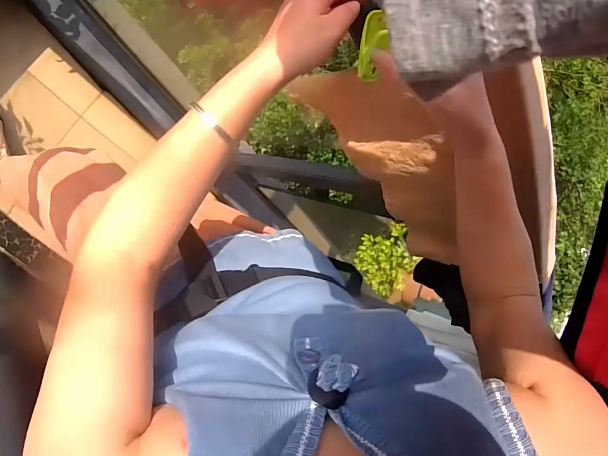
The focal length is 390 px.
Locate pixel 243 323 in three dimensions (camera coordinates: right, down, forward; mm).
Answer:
(-44, 71, 281)

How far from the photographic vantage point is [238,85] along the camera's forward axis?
28.0cm

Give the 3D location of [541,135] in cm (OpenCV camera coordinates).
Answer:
(27.0, -10.0, 37.3)

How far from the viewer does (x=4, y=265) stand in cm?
79.2

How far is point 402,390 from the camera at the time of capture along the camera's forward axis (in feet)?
0.706

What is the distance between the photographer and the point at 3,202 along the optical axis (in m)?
0.795

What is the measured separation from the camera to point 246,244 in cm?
42.1

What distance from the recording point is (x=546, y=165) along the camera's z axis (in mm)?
407

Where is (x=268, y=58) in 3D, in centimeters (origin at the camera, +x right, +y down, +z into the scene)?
(-2.6, -12.9, 27.7)

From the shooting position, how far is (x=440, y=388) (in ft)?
0.704

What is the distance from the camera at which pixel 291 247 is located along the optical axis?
17.65 inches

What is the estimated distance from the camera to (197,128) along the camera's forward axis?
0.279 meters
